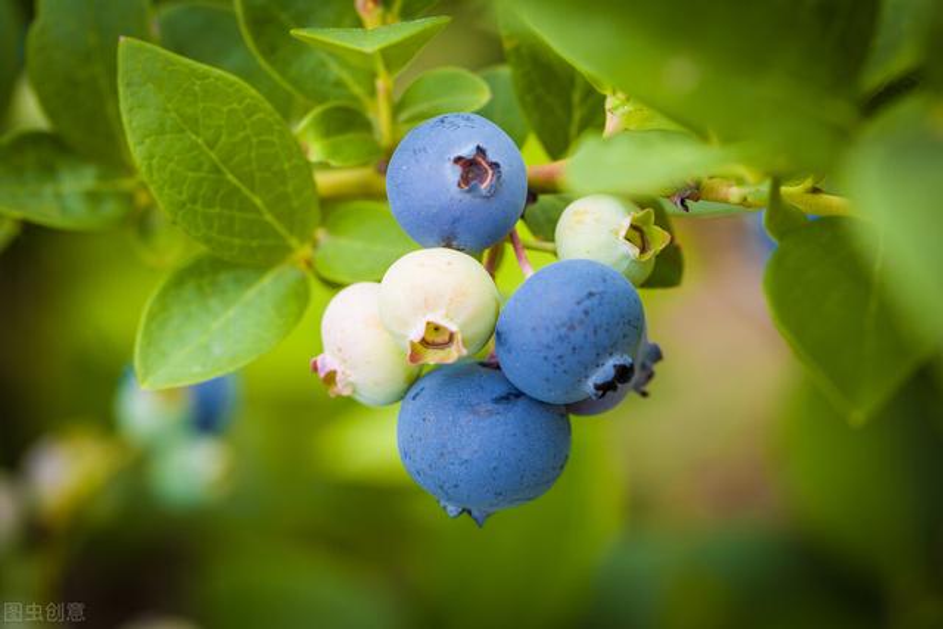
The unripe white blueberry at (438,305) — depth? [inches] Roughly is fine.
In camera coordinates, the unripe white blueberry at (438,305) has a depth of 5 in.

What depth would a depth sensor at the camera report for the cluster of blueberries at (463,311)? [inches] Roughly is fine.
The cluster of blueberries at (463,311) has a depth from the camera of 5 in.

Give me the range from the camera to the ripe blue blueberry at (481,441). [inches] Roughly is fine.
The distance from the camera to the ripe blue blueberry at (481,441) is 6 in.

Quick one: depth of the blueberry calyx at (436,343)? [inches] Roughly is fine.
From where the picture was taken, the blueberry calyx at (436,343) is about 6 in away.

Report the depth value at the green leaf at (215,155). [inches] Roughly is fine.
The camera sees the green leaf at (215,155) at a depth of 6 in.

